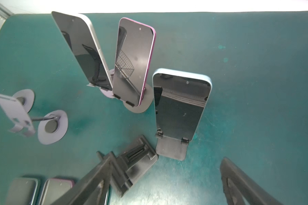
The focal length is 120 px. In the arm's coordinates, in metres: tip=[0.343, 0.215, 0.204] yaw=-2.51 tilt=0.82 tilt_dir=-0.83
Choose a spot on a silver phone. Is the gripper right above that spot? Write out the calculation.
Silver phone: pixel (81, 49)
Going straight down, the gripper lands at: (173, 150)
Error right in the image ≈ -0.161 m
Error up in the image ≈ 0.167 m
Image right, in the arm's axes = (cos(yaw), sin(yaw)) = (cos(-2.51), sin(-2.51)) = (-0.807, -0.590)
Image up, in the arm's axes = (-sin(yaw), cos(yaw)) = (0.590, -0.807)
Move = error right * image right + error up * image up = -0.161 * (-0.807, -0.590) + 0.167 * (0.590, -0.807) = (0.228, -0.040) m
Target = tip + move = (0.343, 0.215) + (0.228, -0.040) = (0.571, 0.175) m
Distance to move = sqrt(0.228^2 + (-0.040)^2) = 0.231 m
Lined up (within 0.02 m)? 0.231 >= 0.02, so no
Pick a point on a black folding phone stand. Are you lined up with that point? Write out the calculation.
Black folding phone stand: pixel (171, 149)
Going straight down, the gripper lands at: (173, 150)
Error right in the image ≈ -0.005 m
Error up in the image ≈ 0.003 m
Image right, in the arm's axes = (cos(yaw), sin(yaw)) = (cos(-2.51), sin(-2.51)) = (-0.807, -0.590)
Image up, in the arm's axes = (-sin(yaw), cos(yaw)) = (0.590, -0.807)
Move = error right * image right + error up * image up = -0.005 * (-0.807, -0.590) + 0.003 * (0.590, -0.807) = (0.006, 0.001) m
Target = tip + move = (0.343, 0.215) + (0.006, 0.001) = (0.349, 0.216) m
Distance to move = sqrt(0.006^2 + 0.001^2) = 0.006 m
Lined up (within 0.02 m)? 0.006 < 0.02, so yes
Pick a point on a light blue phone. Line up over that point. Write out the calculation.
Light blue phone: pixel (180, 106)
Going straight down, the gripper lands at: (173, 150)
Error right in the image ≈ 0.017 m
Error up in the image ≈ 0.061 m
Image right, in the arm's axes = (cos(yaw), sin(yaw)) = (cos(-2.51), sin(-2.51)) = (-0.807, -0.590)
Image up, in the arm's axes = (-sin(yaw), cos(yaw)) = (0.590, -0.807)
Move = error right * image right + error up * image up = 0.017 * (-0.807, -0.590) + 0.061 * (0.590, -0.807) = (0.022, -0.059) m
Target = tip + move = (0.343, 0.215) + (0.022, -0.059) = (0.365, 0.156) m
Distance to move = sqrt(0.022^2 + (-0.059)^2) = 0.063 m
Already lined up (within 0.02 m)? 0.063 >= 0.02, so no
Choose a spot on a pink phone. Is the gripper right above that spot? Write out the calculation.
Pink phone: pixel (134, 62)
Going straight down, the gripper lands at: (173, 150)
Error right in the image ≈ -0.064 m
Error up in the image ≈ 0.147 m
Image right, in the arm's axes = (cos(yaw), sin(yaw)) = (cos(-2.51), sin(-2.51)) = (-0.807, -0.590)
Image up, in the arm's axes = (-sin(yaw), cos(yaw)) = (0.590, -0.807)
Move = error right * image right + error up * image up = -0.064 * (-0.807, -0.590) + 0.147 * (0.590, -0.807) = (0.138, -0.081) m
Target = tip + move = (0.343, 0.215) + (0.138, -0.081) = (0.481, 0.134) m
Distance to move = sqrt(0.138^2 + (-0.081)^2) = 0.160 m
Lined up (within 0.02 m)? 0.160 >= 0.02, so no
